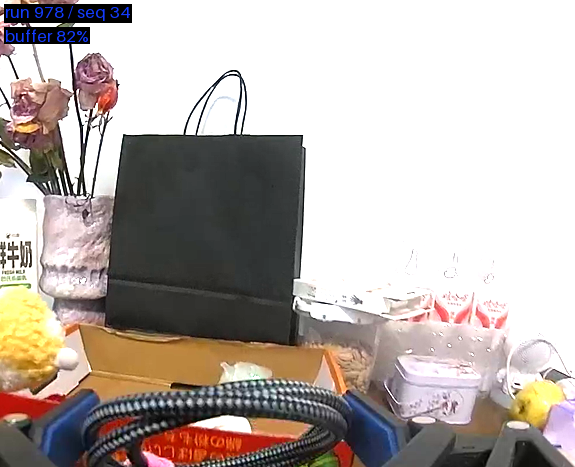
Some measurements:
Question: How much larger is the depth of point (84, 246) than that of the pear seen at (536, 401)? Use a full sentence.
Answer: The distance from the camera to point (84, 246) exceeds that to the pear seen at (536, 401) by 12.5 cm.

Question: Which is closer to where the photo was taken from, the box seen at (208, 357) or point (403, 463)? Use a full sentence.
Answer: Between point (403, 463) and the box seen at (208, 357), the nearer to the camera turns out to be point (403, 463).

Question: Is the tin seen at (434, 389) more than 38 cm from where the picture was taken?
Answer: yes

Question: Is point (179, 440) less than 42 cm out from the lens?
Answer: yes

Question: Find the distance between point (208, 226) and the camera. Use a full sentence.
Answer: The range from the camera to point (208, 226) is 54.4 cm.

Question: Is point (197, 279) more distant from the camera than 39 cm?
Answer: yes

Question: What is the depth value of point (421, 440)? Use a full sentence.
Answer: The depth at point (421, 440) is 8.1 cm.

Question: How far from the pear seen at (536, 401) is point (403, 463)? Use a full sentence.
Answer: Measured in 3D, the distance from point (403, 463) to the pear seen at (536, 401) is 48.1 cm.

